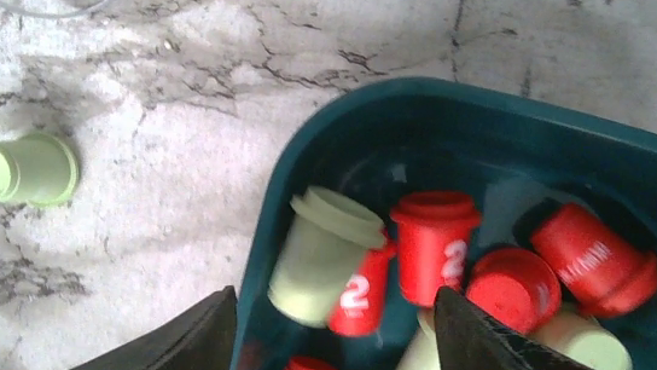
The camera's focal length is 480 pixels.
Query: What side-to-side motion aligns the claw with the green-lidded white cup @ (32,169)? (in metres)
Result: 0.133 to the left
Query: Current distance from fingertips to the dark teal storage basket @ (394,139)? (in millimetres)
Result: 90
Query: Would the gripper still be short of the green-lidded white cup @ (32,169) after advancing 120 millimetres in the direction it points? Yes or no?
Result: No.
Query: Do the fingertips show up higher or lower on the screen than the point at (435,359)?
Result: Higher.
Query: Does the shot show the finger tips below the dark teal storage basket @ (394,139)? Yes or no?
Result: Yes.
